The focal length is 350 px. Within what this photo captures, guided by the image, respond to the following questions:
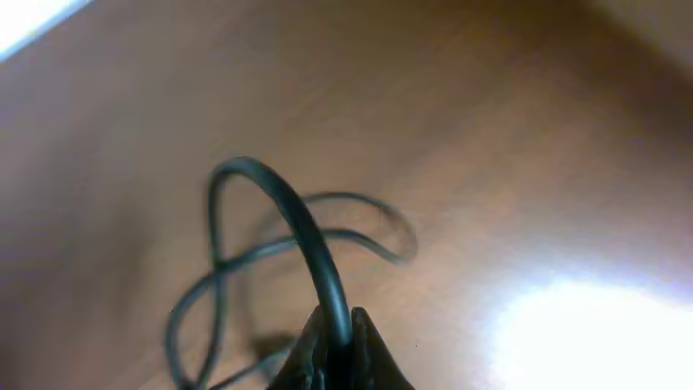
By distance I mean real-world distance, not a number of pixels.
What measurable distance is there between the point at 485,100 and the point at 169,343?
1.299 feet

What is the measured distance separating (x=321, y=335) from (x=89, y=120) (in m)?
0.43

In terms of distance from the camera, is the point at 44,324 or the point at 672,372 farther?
the point at 44,324

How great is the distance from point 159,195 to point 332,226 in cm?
18.2

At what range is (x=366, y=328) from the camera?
7.7 centimetres

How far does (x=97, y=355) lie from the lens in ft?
1.06

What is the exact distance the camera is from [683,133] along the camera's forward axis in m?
0.35

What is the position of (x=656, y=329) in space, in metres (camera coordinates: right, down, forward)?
(0.277, 0.120, 0.308)

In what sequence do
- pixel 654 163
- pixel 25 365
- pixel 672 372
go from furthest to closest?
pixel 654 163
pixel 25 365
pixel 672 372

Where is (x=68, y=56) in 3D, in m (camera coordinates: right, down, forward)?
(-0.323, -0.162, 0.410)

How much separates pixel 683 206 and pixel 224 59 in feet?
1.63

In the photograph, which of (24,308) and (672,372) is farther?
(24,308)

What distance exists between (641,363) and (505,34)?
34.8 centimetres

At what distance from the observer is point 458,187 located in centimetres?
34.9

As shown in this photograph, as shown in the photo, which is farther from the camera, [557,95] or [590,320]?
[557,95]

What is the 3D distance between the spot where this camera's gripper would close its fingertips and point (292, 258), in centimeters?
24.9

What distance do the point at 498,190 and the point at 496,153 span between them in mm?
39

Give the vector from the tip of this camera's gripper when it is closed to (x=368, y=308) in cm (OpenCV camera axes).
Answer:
(2.4, 7.0, 22.8)

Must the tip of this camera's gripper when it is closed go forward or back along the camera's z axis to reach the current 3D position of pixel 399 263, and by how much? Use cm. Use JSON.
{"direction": "forward", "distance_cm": 23.7}

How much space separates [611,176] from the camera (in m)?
0.35

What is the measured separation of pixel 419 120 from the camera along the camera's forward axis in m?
0.37

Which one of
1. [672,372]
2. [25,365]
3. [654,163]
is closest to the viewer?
[672,372]

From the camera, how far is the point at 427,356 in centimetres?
31.0

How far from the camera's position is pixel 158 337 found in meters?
0.32

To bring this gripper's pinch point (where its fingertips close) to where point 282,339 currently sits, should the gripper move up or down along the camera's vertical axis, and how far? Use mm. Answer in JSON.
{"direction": "down", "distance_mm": 97}

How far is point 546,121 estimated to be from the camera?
0.36m

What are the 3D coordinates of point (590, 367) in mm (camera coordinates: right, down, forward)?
(215, 151, 303)
